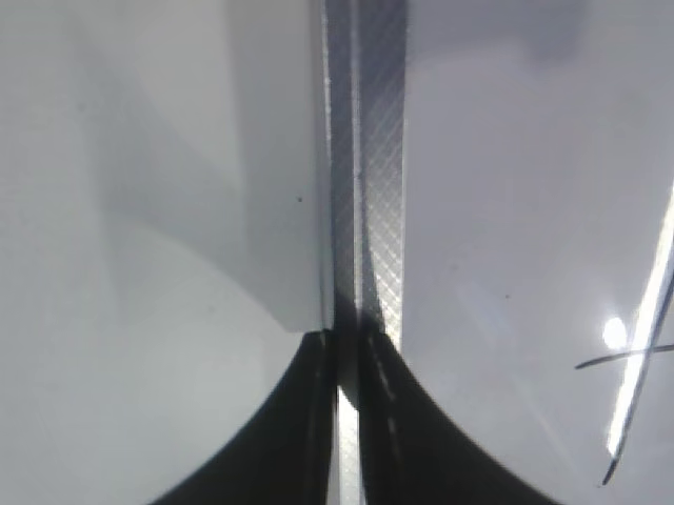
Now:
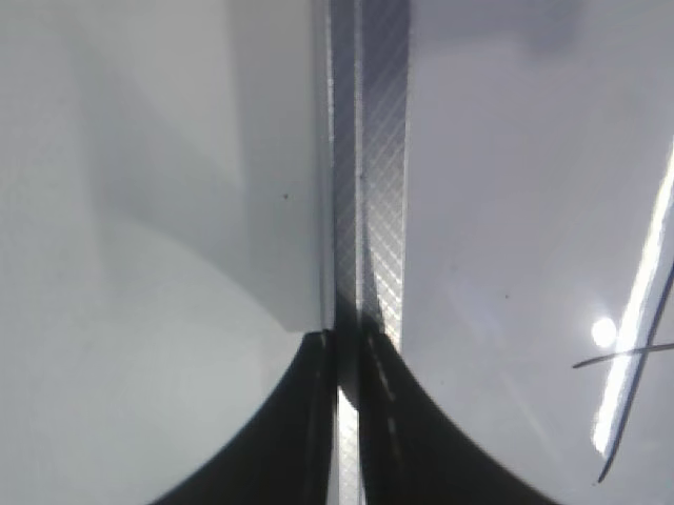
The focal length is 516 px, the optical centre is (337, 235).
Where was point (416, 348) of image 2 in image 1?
[417, 348]
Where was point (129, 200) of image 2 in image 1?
[136, 202]
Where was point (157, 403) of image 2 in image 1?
[165, 403]
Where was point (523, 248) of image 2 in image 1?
[529, 249]
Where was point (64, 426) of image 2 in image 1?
[74, 425]
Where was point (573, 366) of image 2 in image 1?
[575, 367]
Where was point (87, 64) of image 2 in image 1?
[96, 69]
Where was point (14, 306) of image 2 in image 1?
[24, 307]
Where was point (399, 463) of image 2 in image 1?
on the gripper
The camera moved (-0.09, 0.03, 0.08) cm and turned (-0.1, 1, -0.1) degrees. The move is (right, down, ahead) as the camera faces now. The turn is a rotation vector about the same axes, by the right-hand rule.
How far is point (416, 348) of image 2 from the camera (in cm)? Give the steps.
Match in image 1: (417, 348)
Lens distortion: small
Corrected for the turn = (417, 348) rotated by (0.1, -1, 0.1) degrees = (408, 347)
Disparity in x = 408 - 416 = -8 px, too small to triangulate
Depth by eye ≈ 15.6 cm
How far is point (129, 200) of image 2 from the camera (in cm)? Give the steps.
Match in image 1: (136, 202)
Lens distortion: small
Corrected for the turn = (136, 202) rotated by (0.1, -1, 0.1) degrees = (126, 201)
Disparity in x = 126 - 129 = -3 px, too small to triangulate
Depth by eye ≈ 12.8 cm
